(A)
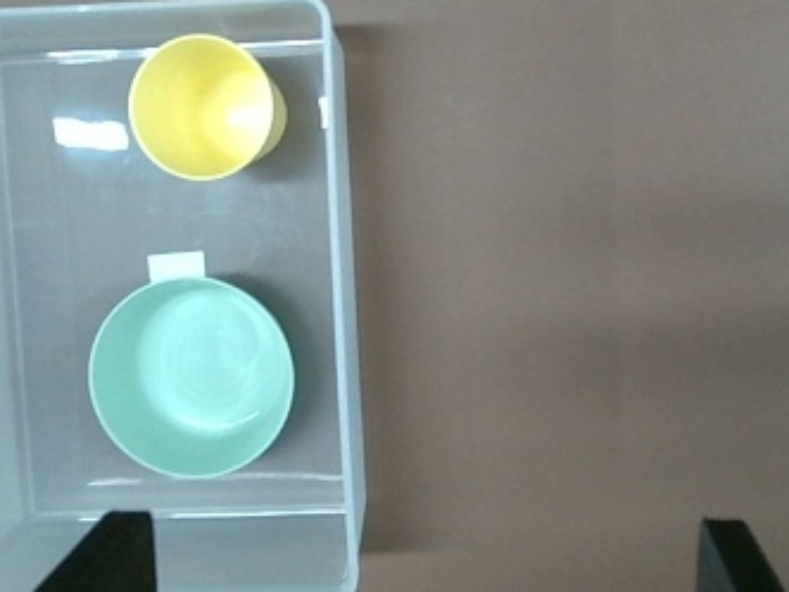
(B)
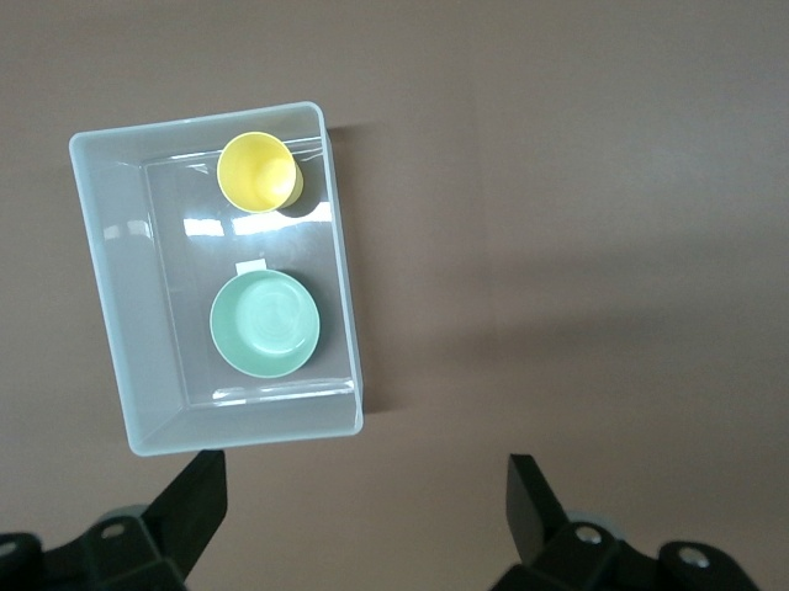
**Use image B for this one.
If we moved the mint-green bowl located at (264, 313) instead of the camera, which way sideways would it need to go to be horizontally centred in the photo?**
right

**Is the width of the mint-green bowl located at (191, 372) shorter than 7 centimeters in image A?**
no

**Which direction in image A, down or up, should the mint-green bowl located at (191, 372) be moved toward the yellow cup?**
up

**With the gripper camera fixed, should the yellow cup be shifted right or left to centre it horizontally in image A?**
right

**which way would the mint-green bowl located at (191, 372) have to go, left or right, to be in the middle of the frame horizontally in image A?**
right

